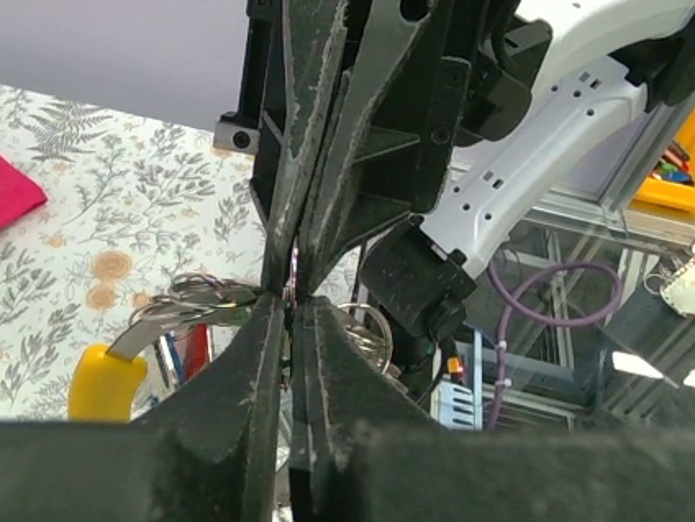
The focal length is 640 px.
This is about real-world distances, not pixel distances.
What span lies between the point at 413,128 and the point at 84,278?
0.503m

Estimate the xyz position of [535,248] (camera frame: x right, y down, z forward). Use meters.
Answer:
(0.220, -0.015, 0.767)

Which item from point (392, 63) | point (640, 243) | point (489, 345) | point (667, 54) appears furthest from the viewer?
point (640, 243)

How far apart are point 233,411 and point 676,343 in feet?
2.387

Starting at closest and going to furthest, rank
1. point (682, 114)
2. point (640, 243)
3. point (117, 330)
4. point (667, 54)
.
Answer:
point (667, 54) → point (117, 330) → point (682, 114) → point (640, 243)

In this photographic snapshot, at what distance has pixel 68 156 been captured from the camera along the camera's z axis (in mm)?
718

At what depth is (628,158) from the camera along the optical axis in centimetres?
78.6

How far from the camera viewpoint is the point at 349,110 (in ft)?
0.490

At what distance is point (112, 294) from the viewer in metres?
0.603

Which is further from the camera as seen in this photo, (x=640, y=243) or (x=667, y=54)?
(x=640, y=243)

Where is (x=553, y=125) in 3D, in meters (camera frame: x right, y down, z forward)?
(0.157, -0.104, 0.494)

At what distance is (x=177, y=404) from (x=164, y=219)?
626 mm

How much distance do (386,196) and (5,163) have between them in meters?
0.617

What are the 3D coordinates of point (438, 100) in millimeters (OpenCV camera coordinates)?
(27, -48, 193)

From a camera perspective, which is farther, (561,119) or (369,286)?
(369,286)

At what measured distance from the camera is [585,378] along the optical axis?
0.651 meters

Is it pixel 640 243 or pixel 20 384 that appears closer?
pixel 20 384

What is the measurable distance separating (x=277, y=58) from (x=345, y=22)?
28 millimetres

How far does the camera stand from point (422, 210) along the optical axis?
20.7 centimetres

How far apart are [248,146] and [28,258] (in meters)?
0.493

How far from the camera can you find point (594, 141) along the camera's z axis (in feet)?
1.617

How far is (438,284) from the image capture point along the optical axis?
498 millimetres

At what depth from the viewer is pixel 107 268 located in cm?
62.3
